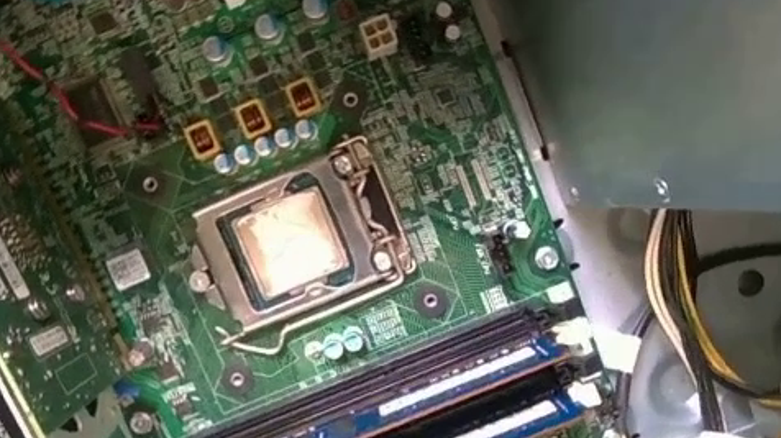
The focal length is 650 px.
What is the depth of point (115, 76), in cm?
21.9
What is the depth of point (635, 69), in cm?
15.0
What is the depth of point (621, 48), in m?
0.153
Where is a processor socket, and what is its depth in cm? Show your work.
Pixel: (306, 245)
Endpoints: (205, 296), (394, 208)
Span in pixels = sqrt((394 - 205)^2 + (296 - 208)^2) = 208 px
True span ≈ 7.3 cm
Depth = focal length * true span / span in pixels = 650 * 7.3 / 208 = 22.8 cm
